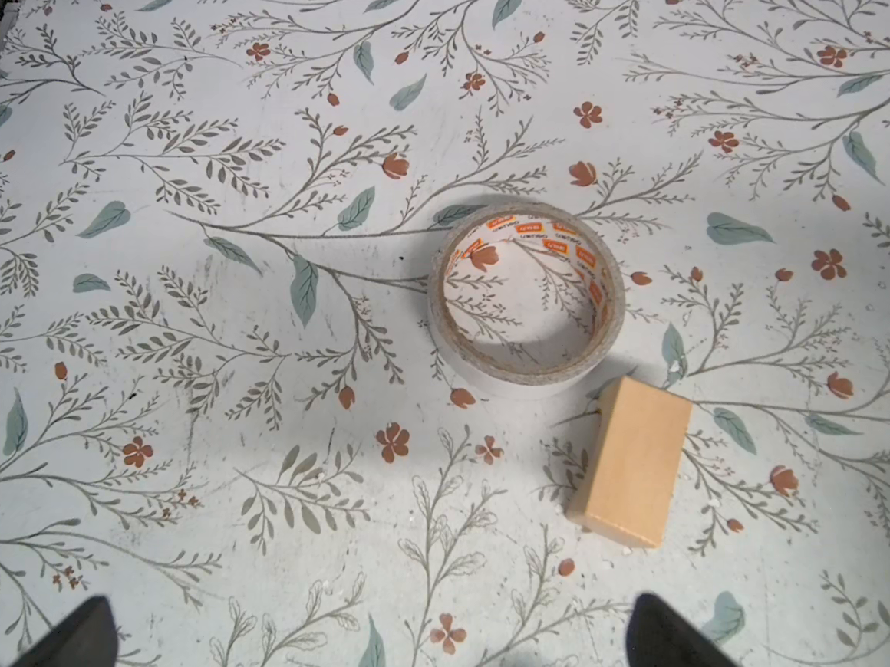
* **the tape roll left-right offset:** right: 3.3in
* **depth to the tape roll:** 10.6in
